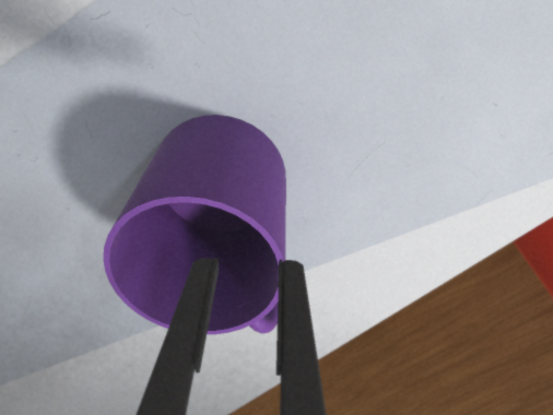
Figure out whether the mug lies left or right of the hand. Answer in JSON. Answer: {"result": "left"}
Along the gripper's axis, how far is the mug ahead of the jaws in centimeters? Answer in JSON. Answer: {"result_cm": 13.2}
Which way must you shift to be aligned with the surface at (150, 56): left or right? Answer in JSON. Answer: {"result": "left"}
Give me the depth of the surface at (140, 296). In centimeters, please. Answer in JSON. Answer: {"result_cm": 22.8}
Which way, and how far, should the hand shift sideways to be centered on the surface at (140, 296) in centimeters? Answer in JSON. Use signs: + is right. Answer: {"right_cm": -6.5}
